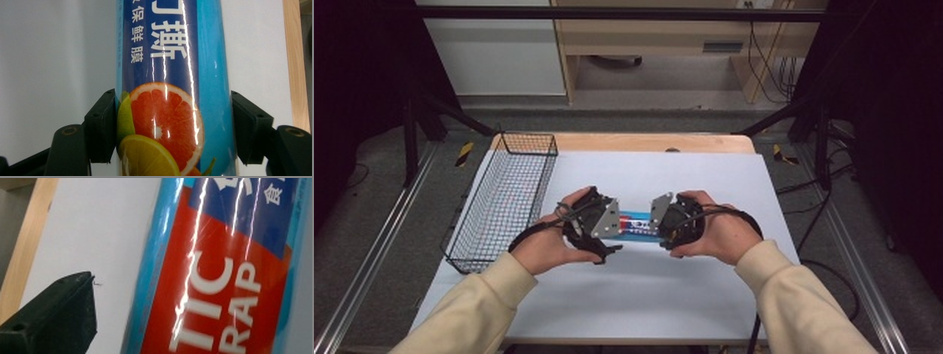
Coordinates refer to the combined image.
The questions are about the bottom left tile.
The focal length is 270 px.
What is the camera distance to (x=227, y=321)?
0.299 ft

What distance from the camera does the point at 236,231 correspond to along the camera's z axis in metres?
0.094

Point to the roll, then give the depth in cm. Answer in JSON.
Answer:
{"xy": [215, 273], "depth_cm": 9.3}

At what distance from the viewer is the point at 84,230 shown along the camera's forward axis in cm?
33.9

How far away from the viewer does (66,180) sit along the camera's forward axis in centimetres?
39.5

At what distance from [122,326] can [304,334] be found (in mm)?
161

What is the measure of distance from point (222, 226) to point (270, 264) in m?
0.023

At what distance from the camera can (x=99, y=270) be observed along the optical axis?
0.304 m

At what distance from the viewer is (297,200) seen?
0.101m

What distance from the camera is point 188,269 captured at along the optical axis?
9.4 centimetres

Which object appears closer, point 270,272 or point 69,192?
point 270,272

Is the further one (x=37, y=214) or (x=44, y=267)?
(x=37, y=214)

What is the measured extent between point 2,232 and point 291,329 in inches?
69.62

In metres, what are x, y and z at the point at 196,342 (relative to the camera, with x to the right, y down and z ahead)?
(0.014, 0.026, 0.091)

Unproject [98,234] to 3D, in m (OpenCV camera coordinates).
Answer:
(-0.067, -0.038, 0.323)

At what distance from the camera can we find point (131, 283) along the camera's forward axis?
0.274 meters

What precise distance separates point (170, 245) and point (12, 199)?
1.849 m

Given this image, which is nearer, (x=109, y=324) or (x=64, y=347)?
(x=64, y=347)
